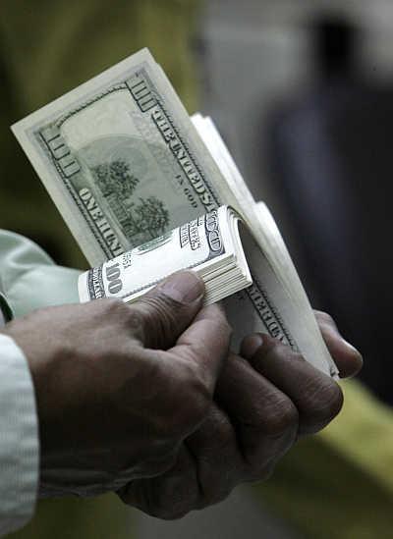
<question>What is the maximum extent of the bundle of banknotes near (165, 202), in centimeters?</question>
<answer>15.7 centimeters</answer>
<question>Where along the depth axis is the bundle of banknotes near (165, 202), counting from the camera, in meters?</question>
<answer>0.576 meters</answer>
